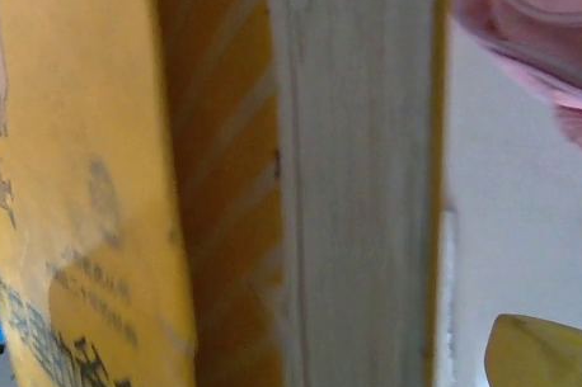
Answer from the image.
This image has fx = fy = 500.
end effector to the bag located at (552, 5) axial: 17 cm
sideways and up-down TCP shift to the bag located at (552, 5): 14 cm to the right; 3 cm up
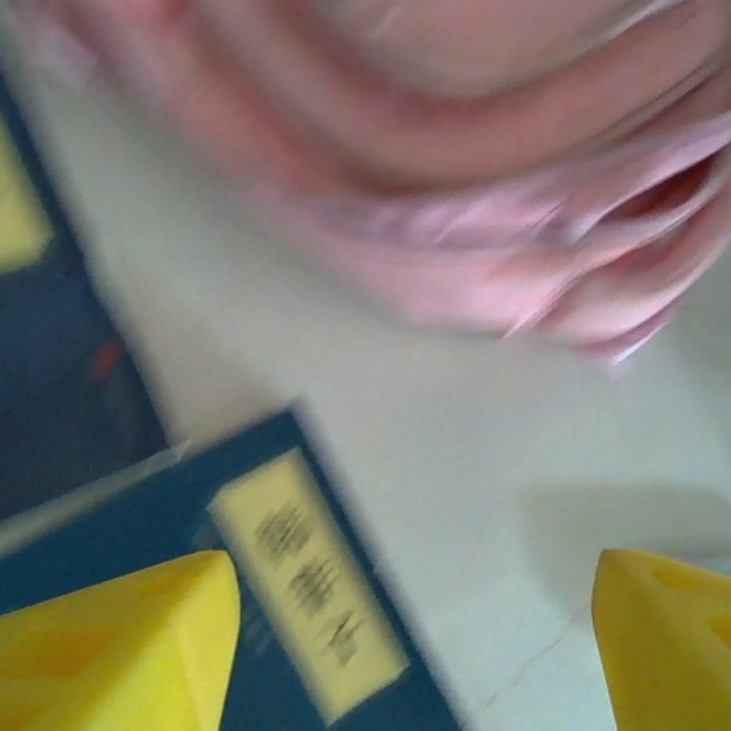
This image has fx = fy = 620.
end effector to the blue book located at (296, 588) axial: 9 cm
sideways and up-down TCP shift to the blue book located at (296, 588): 4 cm to the left; 10 cm down
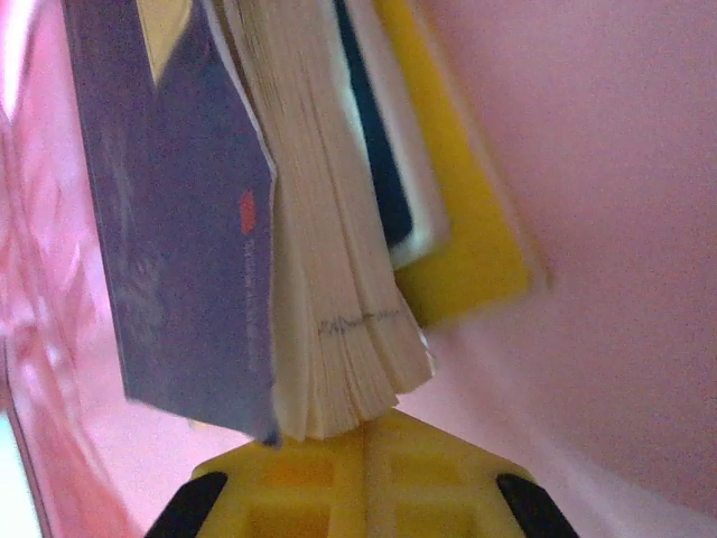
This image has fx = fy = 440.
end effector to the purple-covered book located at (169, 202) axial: 3 cm
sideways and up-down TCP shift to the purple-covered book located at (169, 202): 4 cm to the left; 4 cm up
